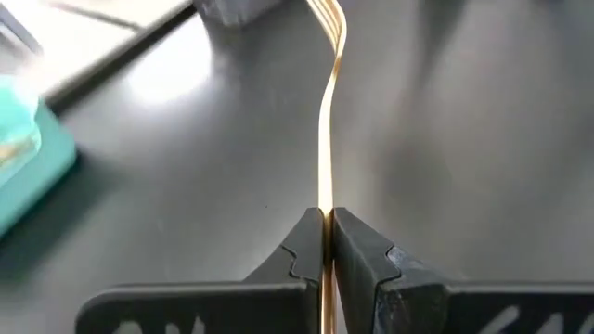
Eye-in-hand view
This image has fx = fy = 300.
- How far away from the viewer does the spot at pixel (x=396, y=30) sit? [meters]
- Maybe 0.428 meters.
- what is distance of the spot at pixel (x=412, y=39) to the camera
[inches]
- Looks like 16.2 inches.
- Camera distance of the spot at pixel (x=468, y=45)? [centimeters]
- 38.7 centimeters or so.
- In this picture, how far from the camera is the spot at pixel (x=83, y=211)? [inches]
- Somewhere near 12.5 inches.
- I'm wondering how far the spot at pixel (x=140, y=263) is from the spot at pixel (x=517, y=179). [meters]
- roughly 0.352 meters
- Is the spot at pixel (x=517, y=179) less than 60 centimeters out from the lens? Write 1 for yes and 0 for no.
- 1
